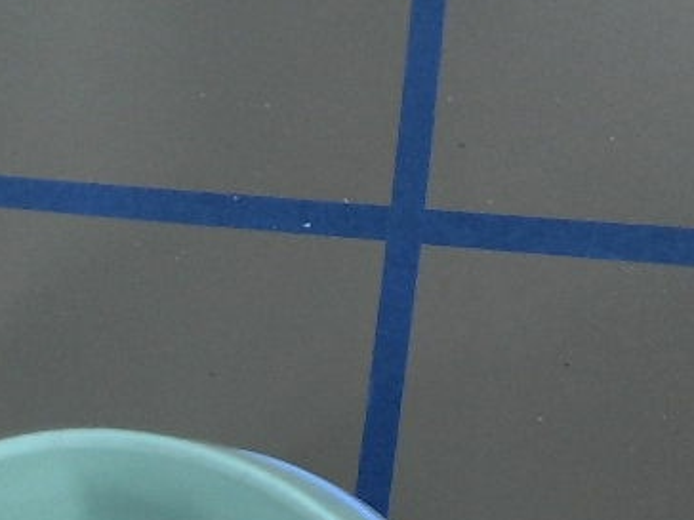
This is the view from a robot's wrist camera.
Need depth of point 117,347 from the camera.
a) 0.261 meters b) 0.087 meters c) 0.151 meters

a

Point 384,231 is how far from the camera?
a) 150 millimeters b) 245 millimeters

b

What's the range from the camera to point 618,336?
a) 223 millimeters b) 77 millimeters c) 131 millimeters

a

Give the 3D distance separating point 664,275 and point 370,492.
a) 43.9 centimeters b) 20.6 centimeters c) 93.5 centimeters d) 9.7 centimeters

d

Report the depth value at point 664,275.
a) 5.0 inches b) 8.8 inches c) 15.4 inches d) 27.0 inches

b

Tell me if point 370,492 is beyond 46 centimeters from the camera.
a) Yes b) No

b

